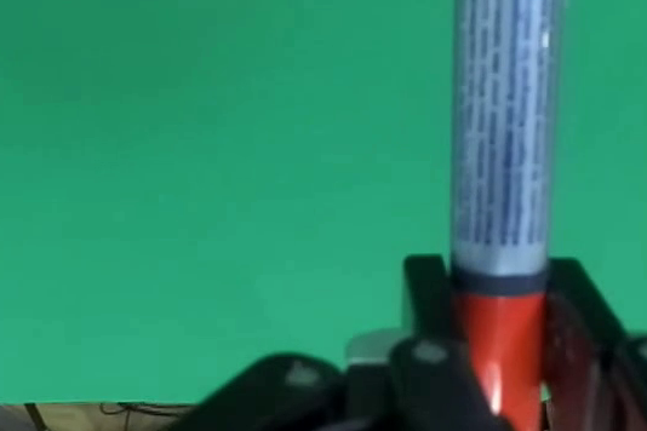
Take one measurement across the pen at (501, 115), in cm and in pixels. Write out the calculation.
Real size ≈ 1.6 cm
Endpoints: (453, 113), (552, 118)
Size in the image = √((552 - 453)² + (118 - 113)²) = 99 px
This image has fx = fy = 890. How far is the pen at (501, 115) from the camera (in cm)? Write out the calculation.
Distance = focal length · real size / size in the image = 890 · 1.6 / 99 = 14.4 cm
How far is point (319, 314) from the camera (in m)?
0.55
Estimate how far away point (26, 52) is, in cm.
36.8
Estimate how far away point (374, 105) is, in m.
0.40
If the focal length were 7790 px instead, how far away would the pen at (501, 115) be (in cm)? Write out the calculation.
Distance = focal length · real size / size in the image = 7790 · 1.6 / 99 = 125.9 cm
